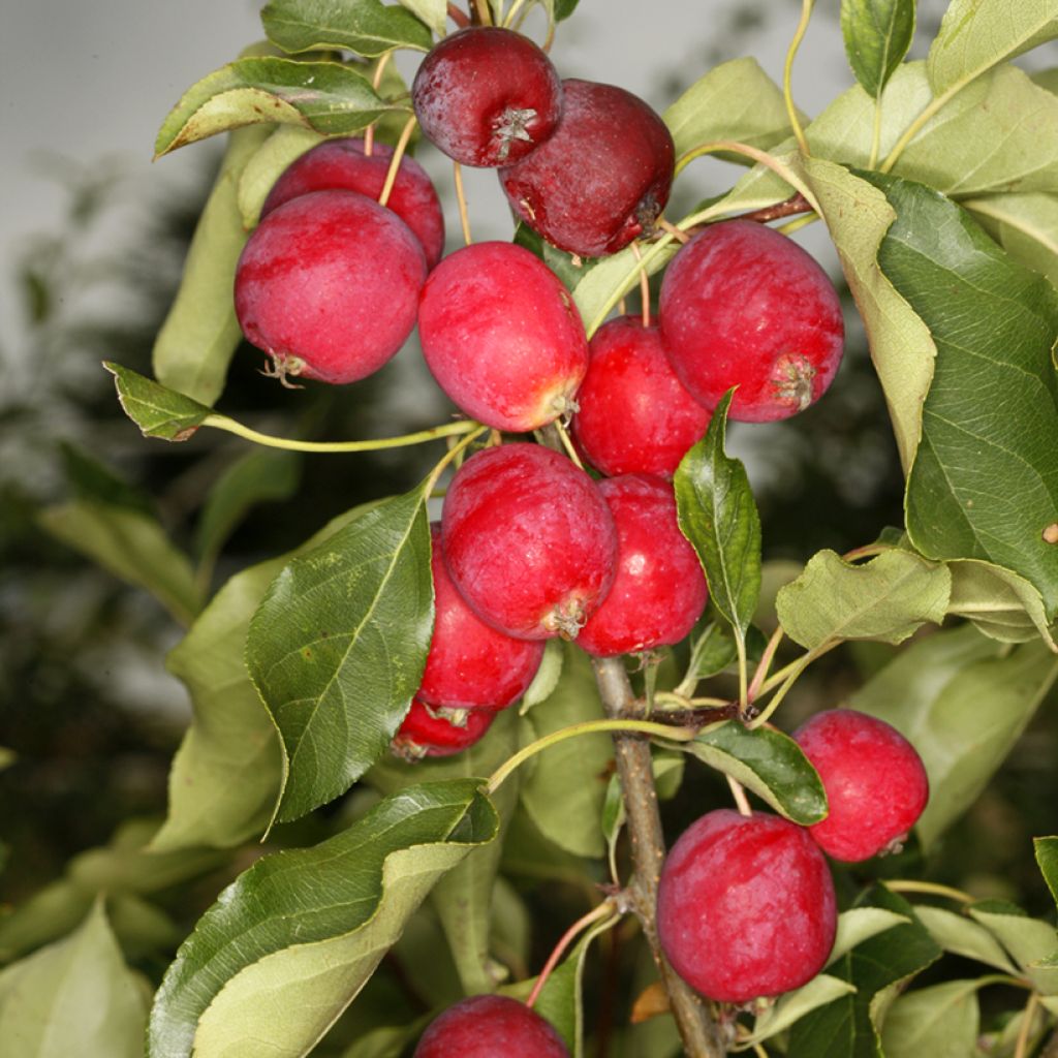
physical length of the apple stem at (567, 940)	1.0 inches
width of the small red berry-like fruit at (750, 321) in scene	1.4 inches
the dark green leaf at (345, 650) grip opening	1.2 inches
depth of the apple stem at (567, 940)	15.7 inches
